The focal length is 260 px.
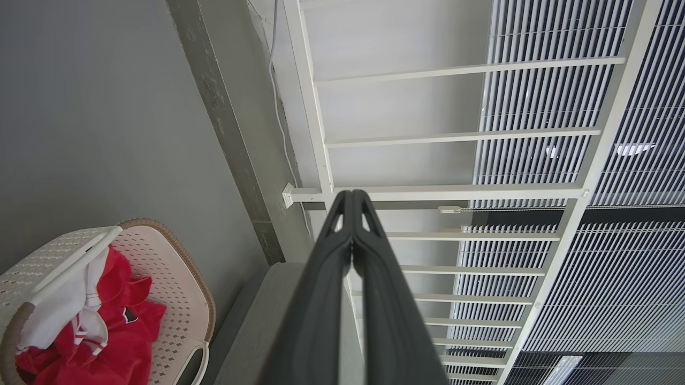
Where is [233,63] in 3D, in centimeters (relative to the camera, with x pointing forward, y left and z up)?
(67.6, 28.4, 31.4)

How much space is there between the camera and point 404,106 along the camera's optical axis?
0.979 meters

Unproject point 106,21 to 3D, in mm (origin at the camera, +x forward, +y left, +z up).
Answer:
(429, 409, 283)

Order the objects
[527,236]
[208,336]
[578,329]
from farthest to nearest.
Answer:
[578,329] > [527,236] > [208,336]

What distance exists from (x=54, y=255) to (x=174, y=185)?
0.981ft

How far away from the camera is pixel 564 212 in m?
0.866

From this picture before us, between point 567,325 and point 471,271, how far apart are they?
2.239ft

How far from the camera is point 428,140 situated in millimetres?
770

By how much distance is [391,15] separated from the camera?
0.825m

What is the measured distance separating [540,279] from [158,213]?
1300mm

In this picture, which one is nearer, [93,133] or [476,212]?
[93,133]

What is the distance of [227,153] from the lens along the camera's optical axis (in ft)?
2.415

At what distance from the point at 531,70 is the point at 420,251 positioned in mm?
841

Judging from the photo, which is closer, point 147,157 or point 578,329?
point 147,157

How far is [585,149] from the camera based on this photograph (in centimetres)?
79.3

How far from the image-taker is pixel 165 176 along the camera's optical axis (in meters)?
0.549

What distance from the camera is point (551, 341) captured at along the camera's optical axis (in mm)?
1293

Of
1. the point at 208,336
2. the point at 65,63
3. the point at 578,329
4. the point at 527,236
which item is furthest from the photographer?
the point at 578,329

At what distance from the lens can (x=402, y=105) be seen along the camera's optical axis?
97.8 cm

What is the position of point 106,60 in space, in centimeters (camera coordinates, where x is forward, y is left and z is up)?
(43.1, 40.6, 21.3)

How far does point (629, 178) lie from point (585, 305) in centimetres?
65.1

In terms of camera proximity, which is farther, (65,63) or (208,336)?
(208,336)

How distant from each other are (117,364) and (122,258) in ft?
0.507
